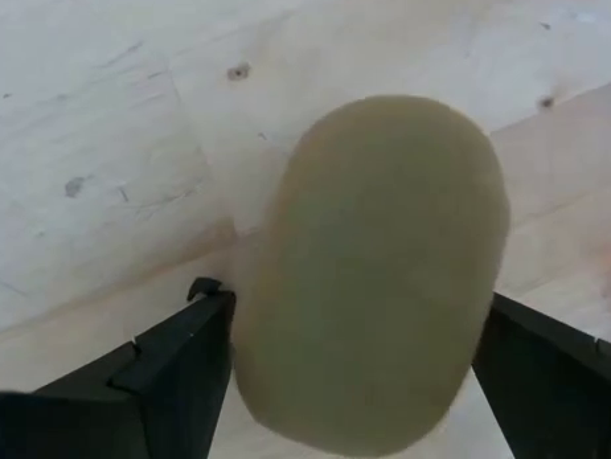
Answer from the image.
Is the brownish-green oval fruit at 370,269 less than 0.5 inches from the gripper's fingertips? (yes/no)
no

